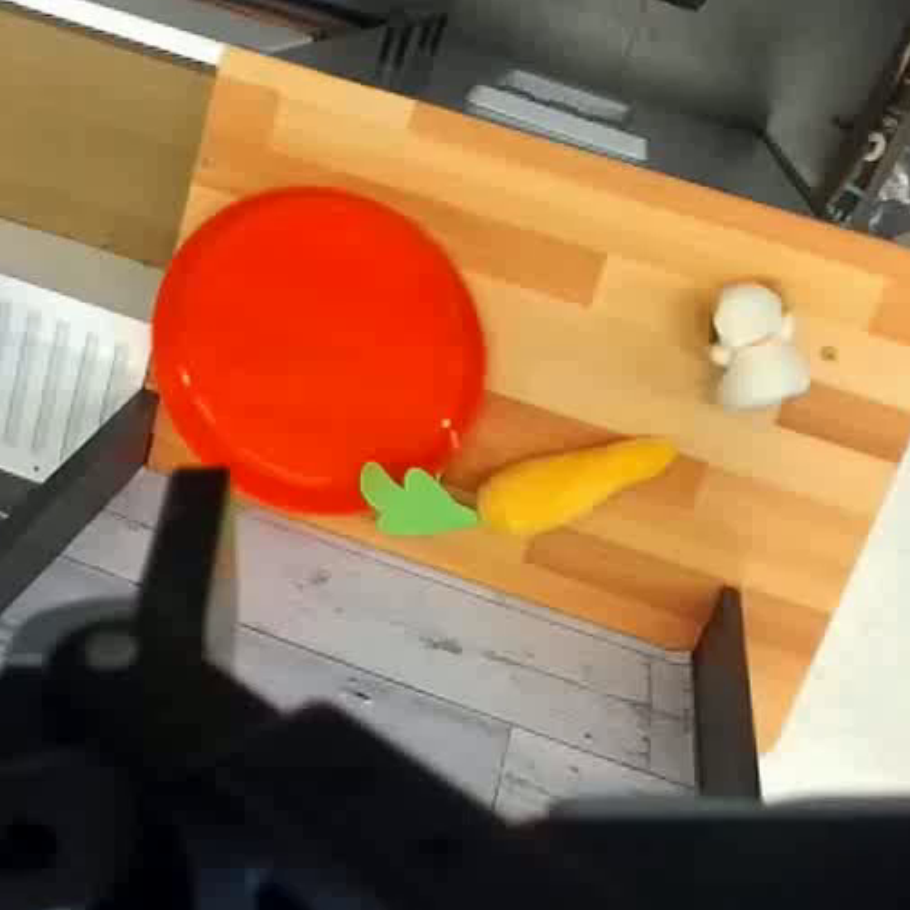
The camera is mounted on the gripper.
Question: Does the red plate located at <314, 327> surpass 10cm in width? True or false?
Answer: True.

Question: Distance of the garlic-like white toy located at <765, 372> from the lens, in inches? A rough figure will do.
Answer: 26

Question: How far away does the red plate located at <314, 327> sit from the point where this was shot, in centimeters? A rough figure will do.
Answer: 72

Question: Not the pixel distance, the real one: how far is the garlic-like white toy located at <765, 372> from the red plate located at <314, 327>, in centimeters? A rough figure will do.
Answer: 24

